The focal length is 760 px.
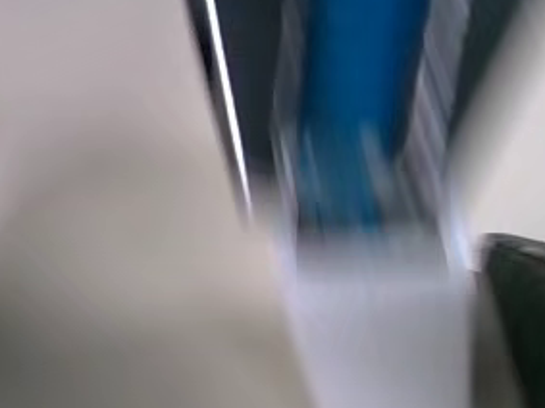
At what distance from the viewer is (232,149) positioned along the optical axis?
7.7cm

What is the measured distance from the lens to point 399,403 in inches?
3.41

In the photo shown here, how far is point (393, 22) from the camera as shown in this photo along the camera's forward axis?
7.1 centimetres

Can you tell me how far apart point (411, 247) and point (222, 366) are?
29 mm

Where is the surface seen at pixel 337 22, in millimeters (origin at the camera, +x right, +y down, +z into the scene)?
(6, -16, 71)

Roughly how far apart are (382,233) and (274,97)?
0.71 inches

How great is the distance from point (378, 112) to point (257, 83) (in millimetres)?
12

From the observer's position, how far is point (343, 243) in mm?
80

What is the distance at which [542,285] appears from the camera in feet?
0.28

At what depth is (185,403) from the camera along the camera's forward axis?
0.09 meters

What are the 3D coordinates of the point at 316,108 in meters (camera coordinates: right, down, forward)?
(0.004, -0.009, 0.075)

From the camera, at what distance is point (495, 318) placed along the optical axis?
94 millimetres

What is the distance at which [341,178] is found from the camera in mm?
78

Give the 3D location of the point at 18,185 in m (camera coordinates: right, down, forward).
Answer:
(-0.036, -0.003, 0.105)

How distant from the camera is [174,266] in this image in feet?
0.33

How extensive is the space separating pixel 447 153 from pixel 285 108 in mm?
16

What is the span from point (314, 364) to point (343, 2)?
0.122 ft

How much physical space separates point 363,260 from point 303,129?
1.5cm
